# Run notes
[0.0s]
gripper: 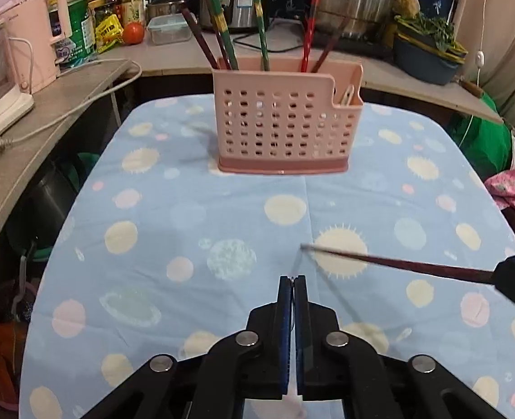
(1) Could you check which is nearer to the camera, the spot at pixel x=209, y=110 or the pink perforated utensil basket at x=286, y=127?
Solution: Of the spot at pixel x=209, y=110 and the pink perforated utensil basket at x=286, y=127, the lower depth value goes to the pink perforated utensil basket at x=286, y=127.
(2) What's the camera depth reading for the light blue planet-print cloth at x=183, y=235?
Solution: The camera is separated from the light blue planet-print cloth at x=183, y=235 by 31.4cm.
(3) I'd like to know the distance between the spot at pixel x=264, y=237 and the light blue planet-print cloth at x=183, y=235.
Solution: In the real scene, the spot at pixel x=264, y=237 and the light blue planet-print cloth at x=183, y=235 are separated by 9.4cm, point to point.
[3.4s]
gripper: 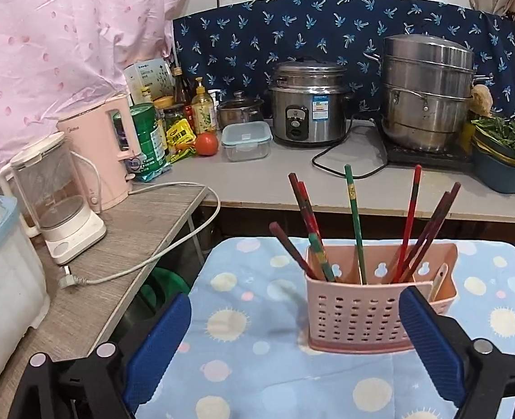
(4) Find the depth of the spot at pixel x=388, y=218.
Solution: In camera coordinates, the spot at pixel x=388, y=218 has a depth of 57.8cm.
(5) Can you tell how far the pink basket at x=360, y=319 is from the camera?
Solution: From the viewpoint of this photo, the pink basket at x=360, y=319 is 29.0cm away.
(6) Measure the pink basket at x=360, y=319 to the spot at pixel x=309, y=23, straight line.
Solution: In the real scene, the pink basket at x=360, y=319 and the spot at pixel x=309, y=23 are separated by 100.0cm, point to point.
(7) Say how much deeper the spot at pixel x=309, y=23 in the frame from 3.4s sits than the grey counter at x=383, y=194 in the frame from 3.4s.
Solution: Subtracting the depth of the grey counter at x=383, y=194 in the frame from 3.4s from that of the spot at pixel x=309, y=23 in the frame from 3.4s gives 26.1cm.
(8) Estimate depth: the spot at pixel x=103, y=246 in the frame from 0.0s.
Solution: The distance between the lens and the spot at pixel x=103, y=246 in the frame from 0.0s is 29.8cm.
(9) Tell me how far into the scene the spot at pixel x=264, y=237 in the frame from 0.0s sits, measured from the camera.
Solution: The depth at the spot at pixel x=264, y=237 in the frame from 0.0s is 31.3cm.
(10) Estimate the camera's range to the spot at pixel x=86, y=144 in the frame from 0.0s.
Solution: The camera sees the spot at pixel x=86, y=144 in the frame from 0.0s at a depth of 64.4cm.
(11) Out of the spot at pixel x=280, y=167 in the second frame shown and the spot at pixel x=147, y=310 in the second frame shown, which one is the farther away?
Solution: Between the spot at pixel x=280, y=167 in the second frame shown and the spot at pixel x=147, y=310 in the second frame shown, the greater distance from the camera belongs to the spot at pixel x=280, y=167 in the second frame shown.
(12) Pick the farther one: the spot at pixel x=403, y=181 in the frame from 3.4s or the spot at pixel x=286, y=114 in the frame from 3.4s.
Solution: Of the spot at pixel x=403, y=181 in the frame from 3.4s and the spot at pixel x=286, y=114 in the frame from 3.4s, the camera is farther from the spot at pixel x=286, y=114 in the frame from 3.4s.
